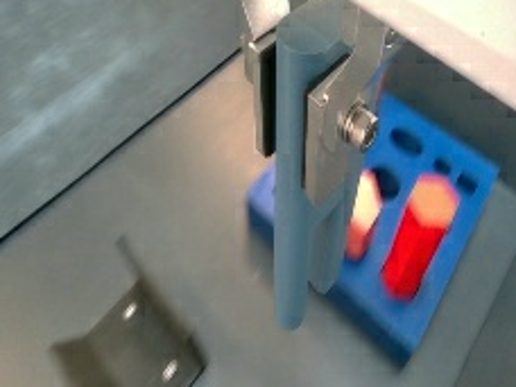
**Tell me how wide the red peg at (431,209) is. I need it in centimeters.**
3.5

